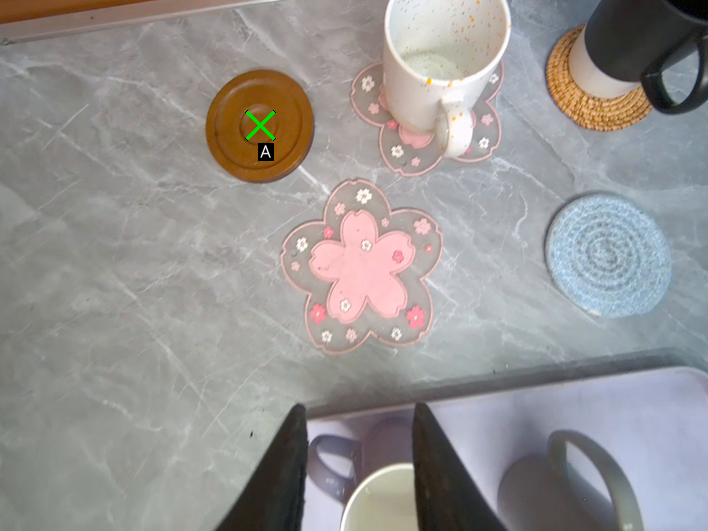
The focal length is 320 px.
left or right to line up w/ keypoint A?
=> Left.
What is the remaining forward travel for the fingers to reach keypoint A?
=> About 0.280 metres.
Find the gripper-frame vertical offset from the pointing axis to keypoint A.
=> 0.039 metres up.
